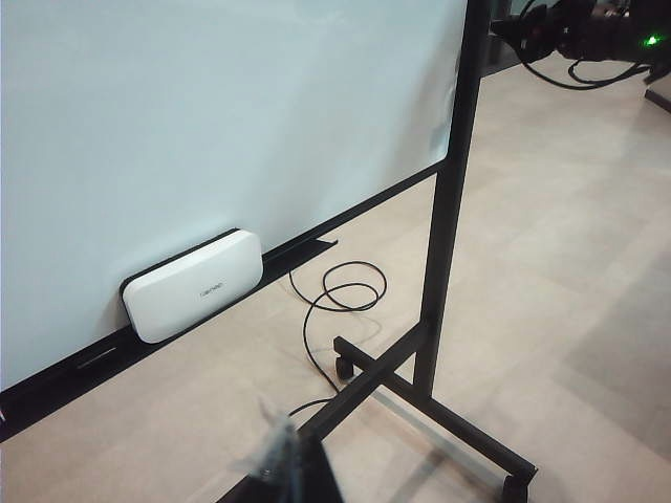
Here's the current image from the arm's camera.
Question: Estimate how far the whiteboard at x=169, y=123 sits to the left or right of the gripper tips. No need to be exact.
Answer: 13 centimetres left

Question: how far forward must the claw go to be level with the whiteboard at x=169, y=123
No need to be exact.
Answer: 30 centimetres

